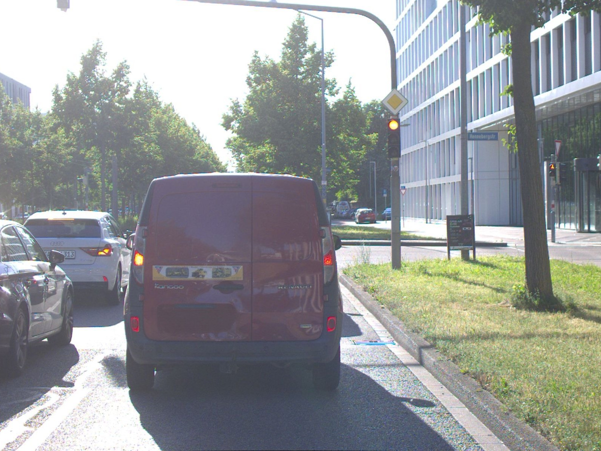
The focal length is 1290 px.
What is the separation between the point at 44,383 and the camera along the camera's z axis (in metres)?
11.2

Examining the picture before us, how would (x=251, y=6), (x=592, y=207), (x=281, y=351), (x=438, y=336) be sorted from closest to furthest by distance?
(x=281, y=351) → (x=438, y=336) → (x=251, y=6) → (x=592, y=207)

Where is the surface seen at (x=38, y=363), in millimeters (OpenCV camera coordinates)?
(-2545, 1337, 12475)

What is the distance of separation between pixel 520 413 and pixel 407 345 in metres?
5.82

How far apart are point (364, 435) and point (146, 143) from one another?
64.0 meters

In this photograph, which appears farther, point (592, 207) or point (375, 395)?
point (592, 207)

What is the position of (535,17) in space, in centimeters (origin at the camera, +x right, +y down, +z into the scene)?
(302, -266, 1660)

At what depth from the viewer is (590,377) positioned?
34.1ft

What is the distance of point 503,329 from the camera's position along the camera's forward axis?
14308 mm

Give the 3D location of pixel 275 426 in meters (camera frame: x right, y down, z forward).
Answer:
(-0.17, 1.39, 8.96)

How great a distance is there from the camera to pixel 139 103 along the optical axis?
71054mm

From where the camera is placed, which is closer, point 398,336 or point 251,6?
point 398,336

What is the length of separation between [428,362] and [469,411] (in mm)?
3069

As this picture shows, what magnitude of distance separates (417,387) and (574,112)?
6162cm

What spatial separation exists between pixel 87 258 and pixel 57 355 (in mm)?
5816

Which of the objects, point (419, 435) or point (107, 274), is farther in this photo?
point (107, 274)

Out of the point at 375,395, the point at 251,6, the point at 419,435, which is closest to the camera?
the point at 419,435

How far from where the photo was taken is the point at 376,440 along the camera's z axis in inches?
331

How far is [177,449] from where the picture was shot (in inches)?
319

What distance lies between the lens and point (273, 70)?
7098 centimetres

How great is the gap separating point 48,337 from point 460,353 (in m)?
3.94

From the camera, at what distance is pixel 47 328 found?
12.1 meters

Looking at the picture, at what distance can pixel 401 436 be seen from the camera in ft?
28.5
